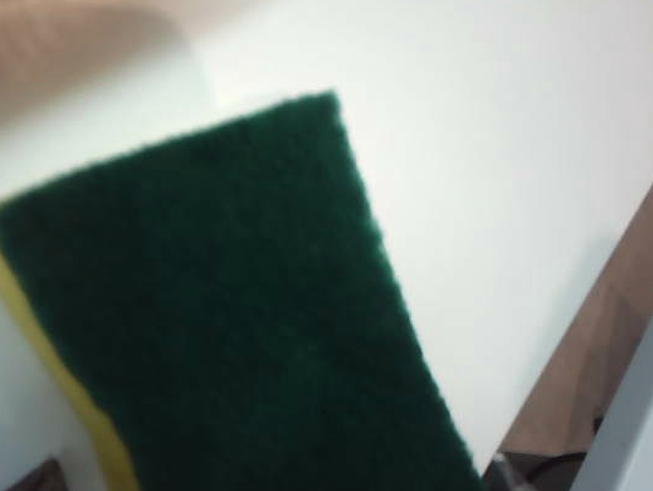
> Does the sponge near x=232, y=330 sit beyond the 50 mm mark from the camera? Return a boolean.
True
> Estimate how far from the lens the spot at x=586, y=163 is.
232 mm.
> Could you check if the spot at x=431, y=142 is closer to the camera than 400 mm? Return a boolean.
True
